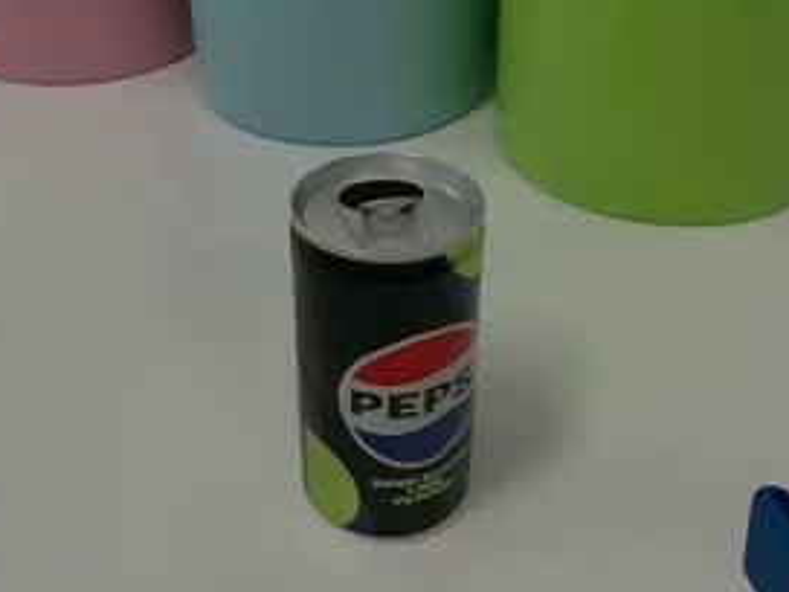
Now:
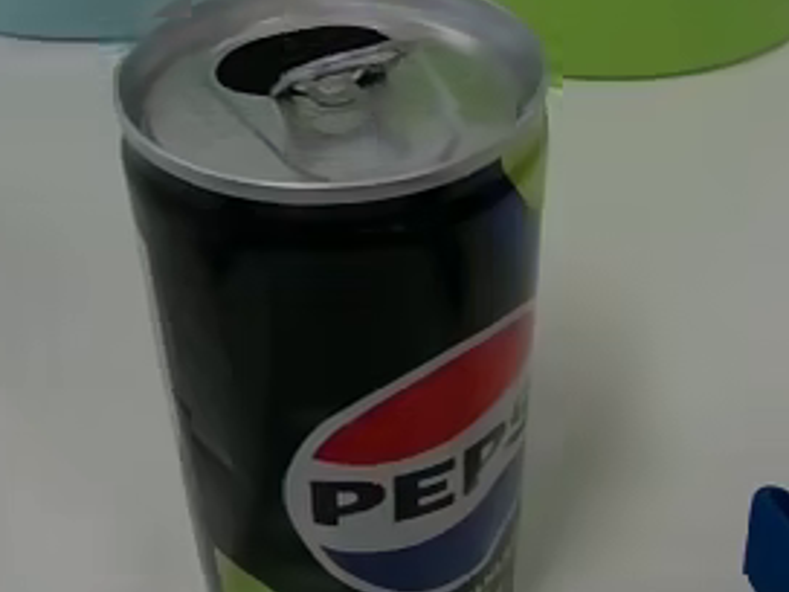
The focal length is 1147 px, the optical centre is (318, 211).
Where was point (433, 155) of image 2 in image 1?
[423, 245]
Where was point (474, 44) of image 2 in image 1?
[459, 197]
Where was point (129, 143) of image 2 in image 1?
[293, 225]
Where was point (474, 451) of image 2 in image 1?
[430, 391]
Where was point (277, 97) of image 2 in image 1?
[361, 212]
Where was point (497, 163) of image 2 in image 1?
[446, 254]
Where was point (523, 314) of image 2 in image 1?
[464, 328]
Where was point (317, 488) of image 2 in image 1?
[353, 394]
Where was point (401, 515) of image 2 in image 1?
[391, 416]
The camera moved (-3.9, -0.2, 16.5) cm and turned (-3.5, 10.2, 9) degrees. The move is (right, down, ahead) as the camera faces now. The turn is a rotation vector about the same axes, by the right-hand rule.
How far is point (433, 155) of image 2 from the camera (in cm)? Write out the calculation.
In image 1: (423, 245)
Lens distortion: small
Without the rotation = (423, 245) rotated by (3.5, -10.2, -9) degrees = (218, 174)
Parallax in x = 218 - 433 = -215 px
Pixels from centre = 218 - 318 = -100 px
Depth = (focal length × move right - pixels from centre × move ahead) / parallax = (1147 × (-3.9) - (-100) × 16.5) / (-215) = (-4473.3 - (-1650)) / (-215) = -2823.3 / (-215) = 13.1 cm
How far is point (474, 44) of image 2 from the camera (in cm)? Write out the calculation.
In image 1: (459, 197)
Lens distortion: small
Without the rotation = (459, 197) rotated by (3.5, -10.2, -9) degrees = (245, 121)
Parallax in x = 245 - 474 = -229 px
Pixels from centre = 245 - 318 = -73 px
Depth = (focal length × move right - pixels from centre × move ahead) / parallax = (1147 × (-3.9) - (-73) × 16.5) / (-229) = (-4473.3 - (-1204.5)) / (-229) = -3268.8 / (-229) = 14.3 cm
